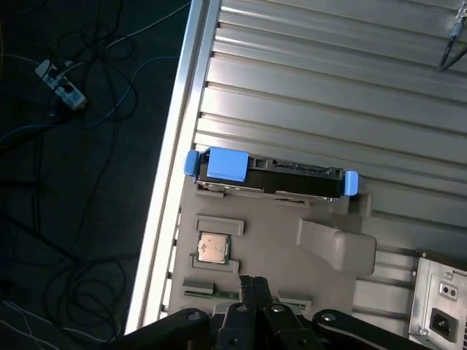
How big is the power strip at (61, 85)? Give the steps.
Real span ≈ 23.5 cm
Edge pixels: (40, 64), (83, 107)
Span in pixels = sqrt((83 - 40)^2 + (107 - 64)^2) = 61 px
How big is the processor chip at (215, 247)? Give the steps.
Real span ≈ 3.5 cm
Edge pixels: (197, 246), (228, 249)
Span in pixels = sqrt((228 - 197)^2 + (249 - 246)^2) = 31 px
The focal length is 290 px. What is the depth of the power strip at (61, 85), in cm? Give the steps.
Distance from the camera = focal length * real span / span in pixels = 290 * 23.5 / 61 = 111.7 cm
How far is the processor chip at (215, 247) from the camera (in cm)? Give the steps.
Distance from the camera = focal length * real span / span in pixels = 290 * 3.5 / 31 = 32.7 cm
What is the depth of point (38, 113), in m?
1.12
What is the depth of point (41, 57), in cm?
114.9
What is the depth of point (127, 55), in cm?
116.9
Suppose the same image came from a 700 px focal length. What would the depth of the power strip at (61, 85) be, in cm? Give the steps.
Distance from the camera = focal length * real span / span in pixels = 700 * 23.5 / 61 = 269.7 cm
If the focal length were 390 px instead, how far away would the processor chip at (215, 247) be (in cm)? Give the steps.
Distance from the camera = focal length * real span / span in pixels = 390 * 3.5 / 31 = 44.0 cm
